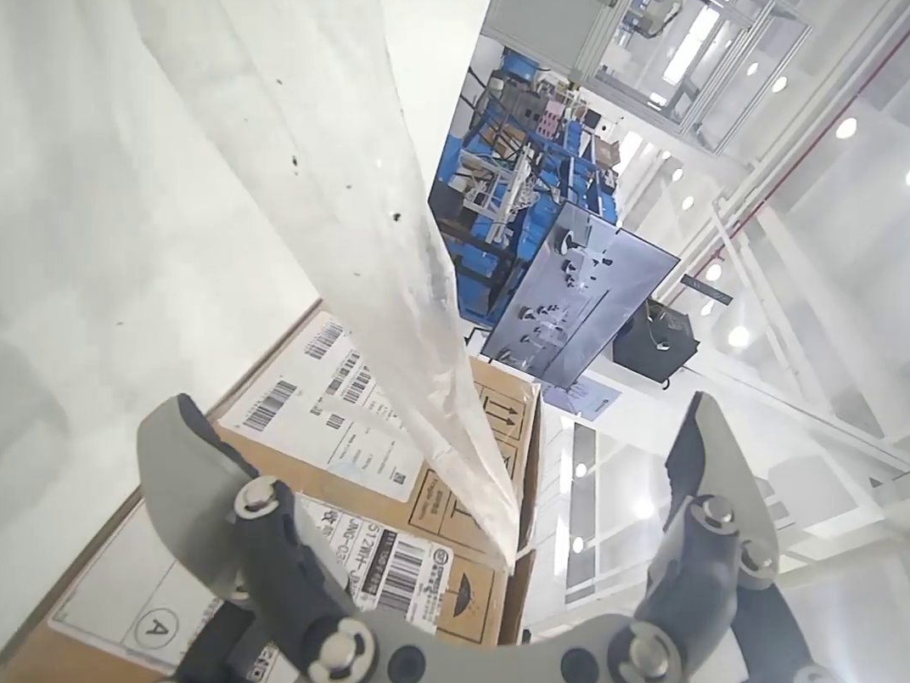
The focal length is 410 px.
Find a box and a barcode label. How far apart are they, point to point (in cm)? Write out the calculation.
Box: pixel (121, 617), depth ~ 12.9 cm
Barcode label: pixel (265, 411), depth ~ 19.8 cm
Difference across the image ~ 6.7 cm
Depth difference = 19.8 - 12.9 = 6.9 cm
Straight-line distance = sqrt(difference across the image**2 + depth difference**2) = sqrt(6.7**2 + 6.9**2) = 9.6 cm
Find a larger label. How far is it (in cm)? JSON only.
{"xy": [317, 405], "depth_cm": 21.2}
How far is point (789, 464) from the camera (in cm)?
432.7
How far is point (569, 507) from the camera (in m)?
5.53
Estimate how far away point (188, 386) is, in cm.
15.7
